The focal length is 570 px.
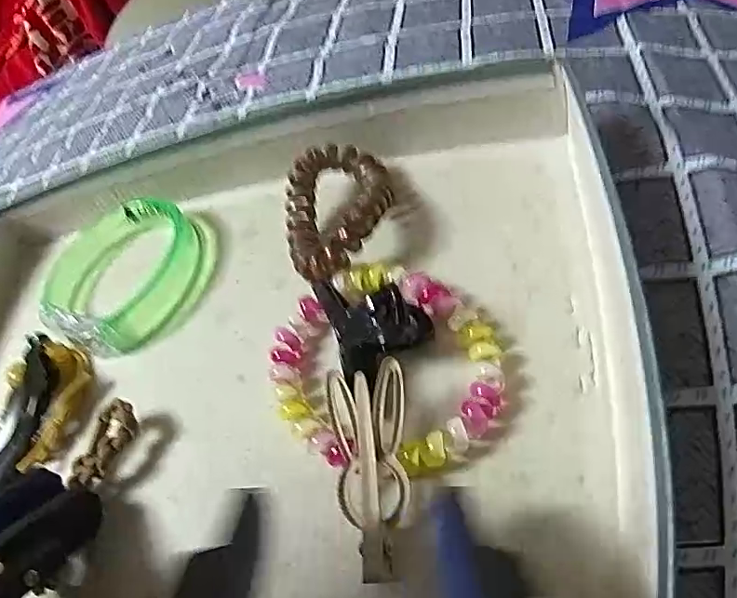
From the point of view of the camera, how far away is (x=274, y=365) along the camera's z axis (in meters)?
0.171

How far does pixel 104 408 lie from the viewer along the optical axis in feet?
0.632

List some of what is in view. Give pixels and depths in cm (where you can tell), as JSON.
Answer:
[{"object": "brown coil tie", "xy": [335, 221]}, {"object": "beige rabbit-ear clip", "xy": [377, 463], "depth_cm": 14.1}, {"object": "cord", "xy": [112, 440]}]

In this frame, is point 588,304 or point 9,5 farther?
point 9,5

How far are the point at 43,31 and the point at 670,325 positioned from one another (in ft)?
3.382

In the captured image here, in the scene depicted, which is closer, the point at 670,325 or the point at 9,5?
the point at 670,325

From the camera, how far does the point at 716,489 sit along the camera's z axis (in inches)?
4.72

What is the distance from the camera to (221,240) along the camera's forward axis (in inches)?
8.87

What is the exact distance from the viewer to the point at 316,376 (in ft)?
0.563

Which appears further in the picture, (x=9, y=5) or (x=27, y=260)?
(x=9, y=5)

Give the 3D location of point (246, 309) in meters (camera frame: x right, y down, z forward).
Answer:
(-0.043, 0.003, 0.198)

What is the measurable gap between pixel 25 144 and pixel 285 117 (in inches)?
12.24

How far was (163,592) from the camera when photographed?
0.478 ft

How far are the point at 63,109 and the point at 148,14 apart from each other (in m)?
0.343

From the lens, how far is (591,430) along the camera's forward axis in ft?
0.454

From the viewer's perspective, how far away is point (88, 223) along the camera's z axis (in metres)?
0.264

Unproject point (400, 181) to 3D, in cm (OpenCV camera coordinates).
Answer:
(1.2, -4.4, 21.3)

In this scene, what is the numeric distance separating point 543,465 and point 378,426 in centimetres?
4.4
